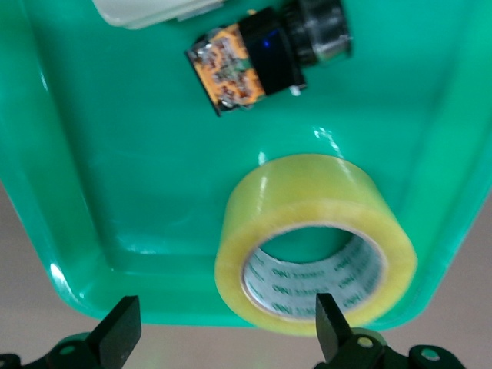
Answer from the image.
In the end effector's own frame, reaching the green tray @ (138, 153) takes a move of 57 mm left, 81 mm up and 25 mm forward.
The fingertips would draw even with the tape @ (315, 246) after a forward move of 59 mm.
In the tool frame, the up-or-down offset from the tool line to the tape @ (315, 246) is 14 mm up.
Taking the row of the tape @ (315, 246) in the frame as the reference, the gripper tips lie below it.
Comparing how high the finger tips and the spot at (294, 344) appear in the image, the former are higher.
